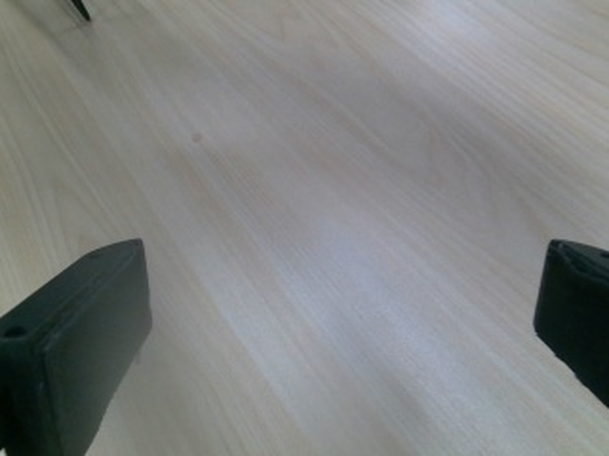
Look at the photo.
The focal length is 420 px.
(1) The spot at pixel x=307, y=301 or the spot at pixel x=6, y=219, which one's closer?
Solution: The spot at pixel x=307, y=301
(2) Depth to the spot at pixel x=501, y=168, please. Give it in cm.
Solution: ~21.7 centimetres
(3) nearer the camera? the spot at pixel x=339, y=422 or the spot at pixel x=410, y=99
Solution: The spot at pixel x=339, y=422
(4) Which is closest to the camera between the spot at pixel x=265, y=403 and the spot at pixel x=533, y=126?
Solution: The spot at pixel x=265, y=403
